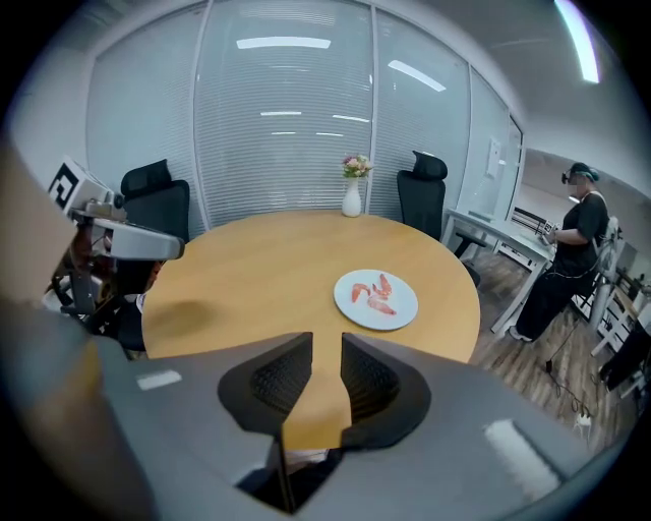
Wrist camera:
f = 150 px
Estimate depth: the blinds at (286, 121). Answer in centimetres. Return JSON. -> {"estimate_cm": 69.1}
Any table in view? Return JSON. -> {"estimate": true}
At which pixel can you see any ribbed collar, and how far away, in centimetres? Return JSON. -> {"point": null, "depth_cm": null}
